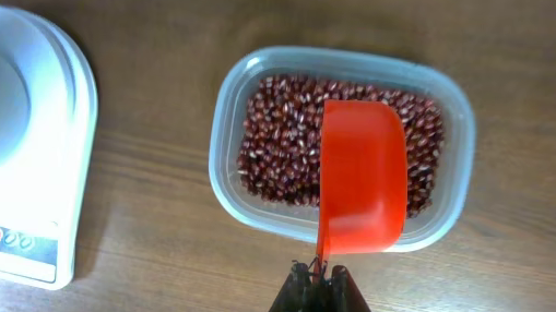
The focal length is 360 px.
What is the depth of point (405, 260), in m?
0.292
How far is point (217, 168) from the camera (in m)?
0.226
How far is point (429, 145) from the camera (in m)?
0.242
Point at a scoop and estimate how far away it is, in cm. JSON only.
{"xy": [364, 146], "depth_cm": 10.4}
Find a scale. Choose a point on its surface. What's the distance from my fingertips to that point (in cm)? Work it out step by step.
Where the fingertips would meet: pixel (325, 283), depth ≈ 9.5 cm
Scale: pixel (38, 100), depth ≈ 27.0 cm
Forward = object depth - fingertip depth = 27.0 - 9.5 = 17.5 cm
Right of the fingertips ≈ -22.1 cm
Down from the fingertips ≈ -7.5 cm
Distance = √(forward² + right² + down²) = √(17.5² + (-22.1)² + (-7.5)²) = 29.2 cm
